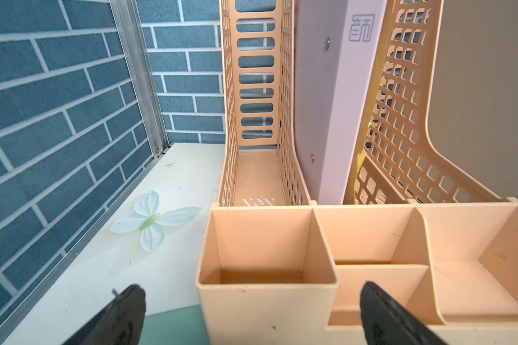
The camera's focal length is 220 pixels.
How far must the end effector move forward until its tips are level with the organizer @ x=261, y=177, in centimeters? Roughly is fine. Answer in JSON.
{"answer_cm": 26}
